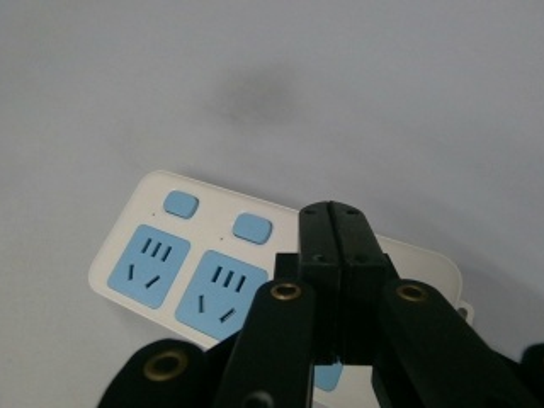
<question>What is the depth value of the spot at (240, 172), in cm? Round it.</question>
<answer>~22 centimeters</answer>
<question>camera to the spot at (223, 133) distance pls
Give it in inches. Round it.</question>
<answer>~9 inches</answer>
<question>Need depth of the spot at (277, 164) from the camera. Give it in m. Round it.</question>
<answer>~0.22 meters</answer>
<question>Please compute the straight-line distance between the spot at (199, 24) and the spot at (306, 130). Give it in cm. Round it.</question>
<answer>~14 centimeters</answer>
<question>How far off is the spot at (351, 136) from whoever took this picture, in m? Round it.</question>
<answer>~0.21 meters</answer>
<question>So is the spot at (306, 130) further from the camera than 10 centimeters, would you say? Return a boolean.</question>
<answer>True</answer>
